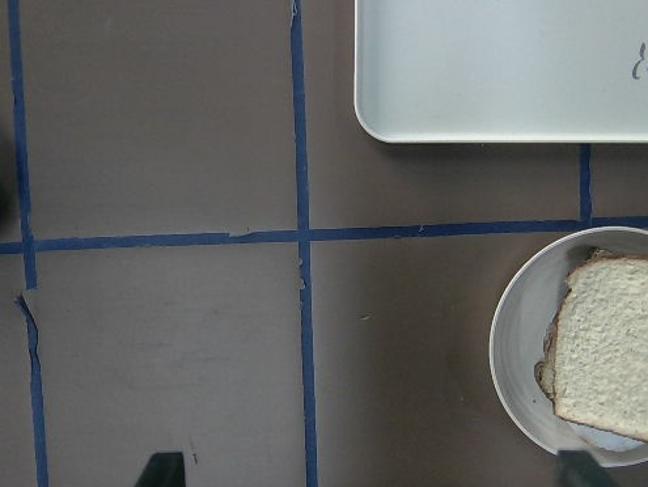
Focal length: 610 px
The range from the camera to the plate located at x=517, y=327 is five hundred sixteen millimetres.
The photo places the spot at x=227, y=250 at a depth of five hundred twenty-four millimetres.
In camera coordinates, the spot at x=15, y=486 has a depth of five hundred thirty-seven millimetres.
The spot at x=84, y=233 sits five hundred twenty-five millimetres from the camera.
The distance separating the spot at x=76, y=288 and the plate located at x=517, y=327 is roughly three hundred eighty-two millimetres.
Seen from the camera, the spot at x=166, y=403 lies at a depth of five hundred thirty-two millimetres.
